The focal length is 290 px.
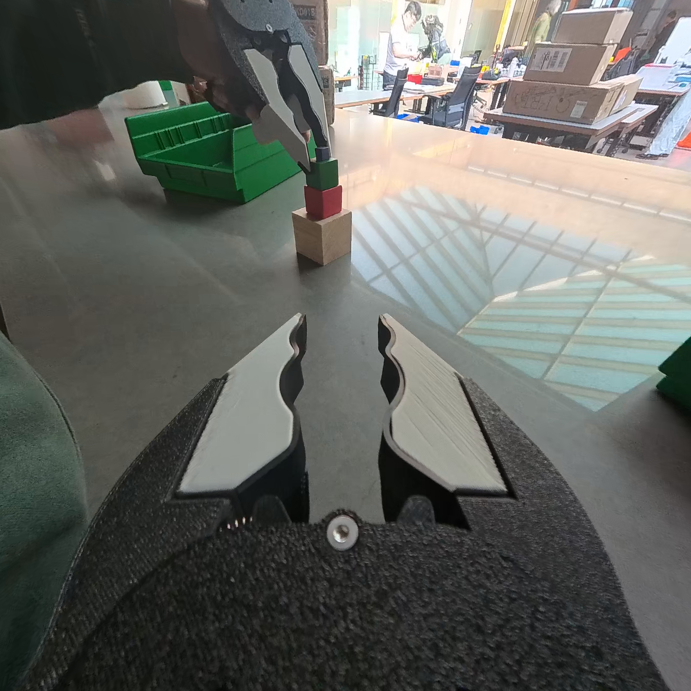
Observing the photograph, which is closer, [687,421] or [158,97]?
[687,421]

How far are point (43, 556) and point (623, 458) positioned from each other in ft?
1.099

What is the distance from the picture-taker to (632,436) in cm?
20.2

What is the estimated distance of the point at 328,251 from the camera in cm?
34.6

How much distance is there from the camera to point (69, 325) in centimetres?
27.9

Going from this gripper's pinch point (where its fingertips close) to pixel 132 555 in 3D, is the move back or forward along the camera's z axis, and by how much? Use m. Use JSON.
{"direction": "back", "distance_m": 0.101}

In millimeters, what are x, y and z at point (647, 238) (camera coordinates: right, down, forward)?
(420, -149, 403)

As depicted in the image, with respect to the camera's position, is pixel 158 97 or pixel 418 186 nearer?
pixel 418 186

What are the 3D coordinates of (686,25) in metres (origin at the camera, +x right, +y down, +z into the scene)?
(4.494, -4.214, 3.817)

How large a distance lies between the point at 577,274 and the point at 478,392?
35.6cm

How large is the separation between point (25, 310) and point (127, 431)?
0.709 ft

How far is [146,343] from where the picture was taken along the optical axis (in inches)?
10.35

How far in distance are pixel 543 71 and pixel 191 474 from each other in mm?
2880

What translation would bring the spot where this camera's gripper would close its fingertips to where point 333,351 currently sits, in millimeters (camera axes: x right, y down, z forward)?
(-11, 19, 105)

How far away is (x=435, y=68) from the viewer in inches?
155.26

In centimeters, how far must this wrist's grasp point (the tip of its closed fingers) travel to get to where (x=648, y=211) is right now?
60.7

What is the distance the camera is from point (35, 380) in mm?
176

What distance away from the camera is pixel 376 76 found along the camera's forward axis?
440.1cm

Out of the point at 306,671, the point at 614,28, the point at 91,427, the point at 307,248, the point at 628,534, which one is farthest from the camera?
the point at 614,28

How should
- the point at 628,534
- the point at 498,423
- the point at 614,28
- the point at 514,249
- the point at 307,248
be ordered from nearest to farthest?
the point at 498,423
the point at 628,534
the point at 307,248
the point at 514,249
the point at 614,28

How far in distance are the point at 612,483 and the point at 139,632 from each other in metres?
0.245

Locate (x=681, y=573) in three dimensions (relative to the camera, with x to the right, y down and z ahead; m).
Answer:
(0.174, 0.118, 0.150)

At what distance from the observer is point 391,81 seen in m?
3.832

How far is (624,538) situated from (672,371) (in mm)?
127

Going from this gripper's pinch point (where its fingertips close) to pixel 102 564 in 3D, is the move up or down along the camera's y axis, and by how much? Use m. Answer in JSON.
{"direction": "down", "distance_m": 0.053}

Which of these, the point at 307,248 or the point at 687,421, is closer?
the point at 687,421

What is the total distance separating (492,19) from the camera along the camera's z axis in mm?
4842
